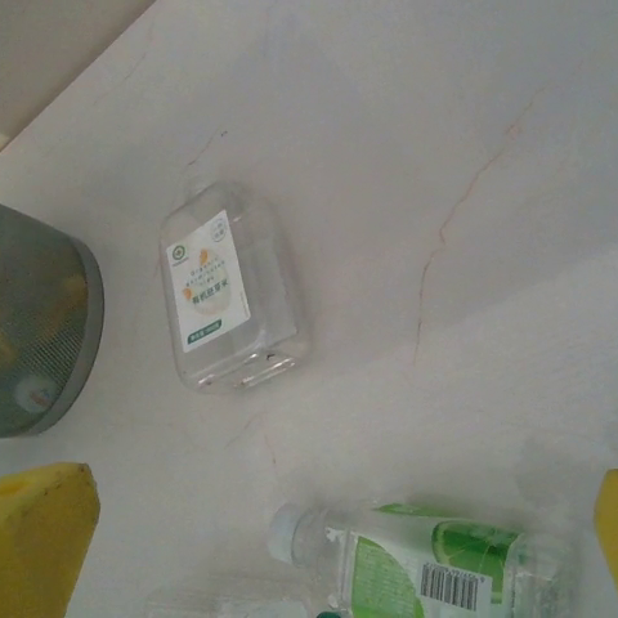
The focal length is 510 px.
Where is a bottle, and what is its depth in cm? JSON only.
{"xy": [397, 560], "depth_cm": 24.1}
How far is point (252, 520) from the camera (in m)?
0.35
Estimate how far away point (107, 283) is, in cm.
48.6
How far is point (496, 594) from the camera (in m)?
0.22
